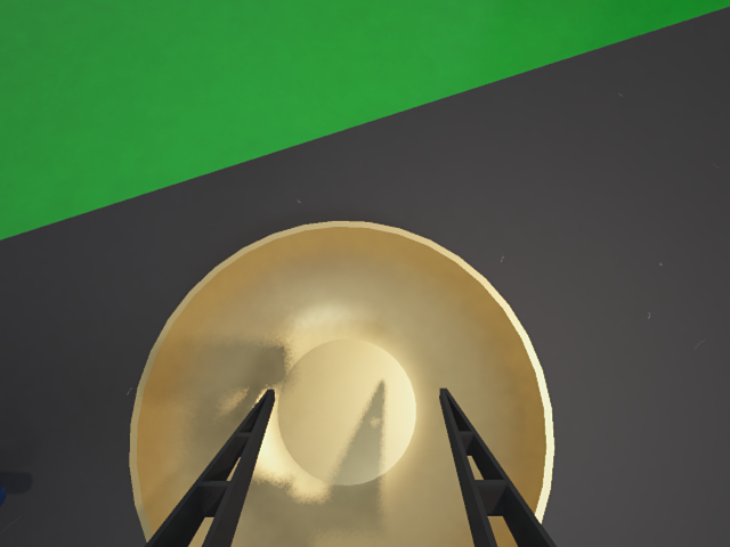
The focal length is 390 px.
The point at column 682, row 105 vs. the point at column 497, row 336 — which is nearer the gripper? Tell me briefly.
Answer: the point at column 497, row 336
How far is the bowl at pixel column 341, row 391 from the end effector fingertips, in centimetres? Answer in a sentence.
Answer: That's about 6.9cm.
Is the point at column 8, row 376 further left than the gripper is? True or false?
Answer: true
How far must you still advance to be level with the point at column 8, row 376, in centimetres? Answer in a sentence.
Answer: The point at column 8, row 376 is 6.4cm ahead.
